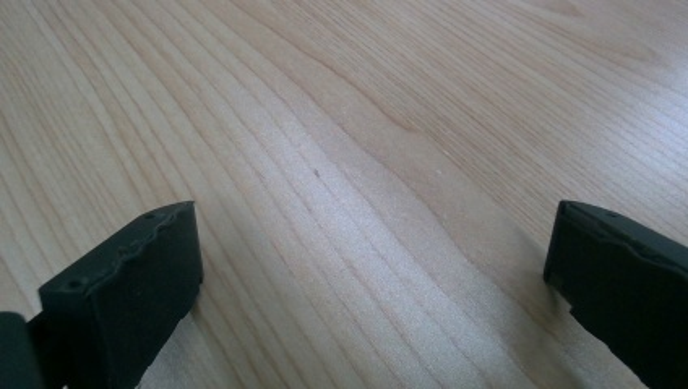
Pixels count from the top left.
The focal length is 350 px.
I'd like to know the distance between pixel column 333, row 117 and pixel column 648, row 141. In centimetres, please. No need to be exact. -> 10 cm
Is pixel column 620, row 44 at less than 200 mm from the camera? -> yep
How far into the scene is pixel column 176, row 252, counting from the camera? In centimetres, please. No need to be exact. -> 7 cm
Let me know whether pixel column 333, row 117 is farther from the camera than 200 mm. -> nope
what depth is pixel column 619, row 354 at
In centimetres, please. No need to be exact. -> 7 cm
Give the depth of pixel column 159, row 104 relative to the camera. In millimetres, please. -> 122 mm
